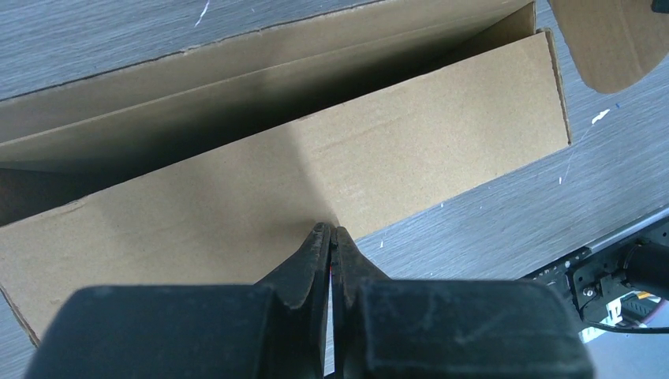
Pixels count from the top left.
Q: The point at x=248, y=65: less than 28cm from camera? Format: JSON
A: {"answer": true}
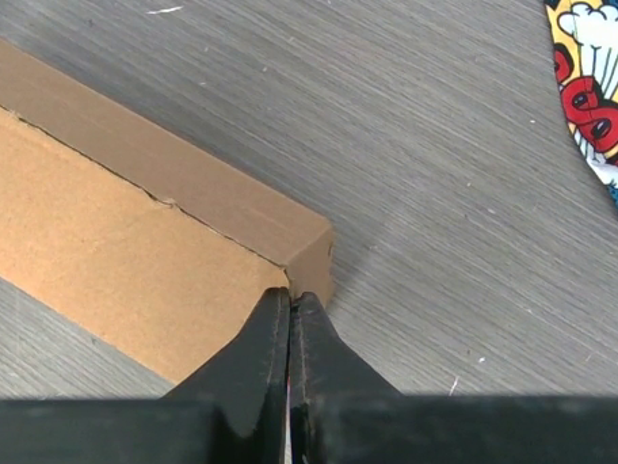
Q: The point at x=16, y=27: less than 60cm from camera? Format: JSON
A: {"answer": true}
